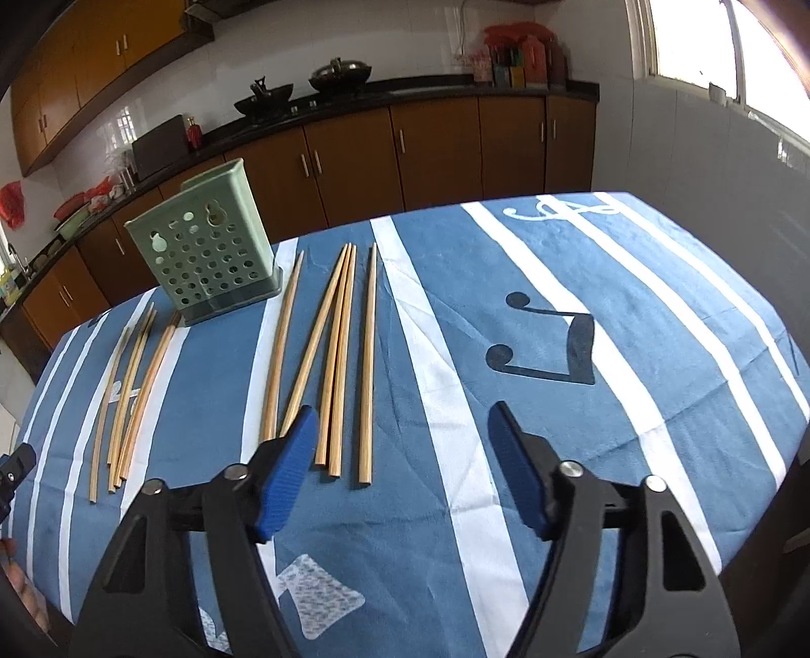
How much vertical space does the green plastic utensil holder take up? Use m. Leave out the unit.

0.143

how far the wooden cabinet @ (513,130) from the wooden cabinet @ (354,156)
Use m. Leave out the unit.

0.794

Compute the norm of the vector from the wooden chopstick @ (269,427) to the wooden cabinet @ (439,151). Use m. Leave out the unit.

1.444

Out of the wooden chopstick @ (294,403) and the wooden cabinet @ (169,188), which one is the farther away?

wooden cabinet

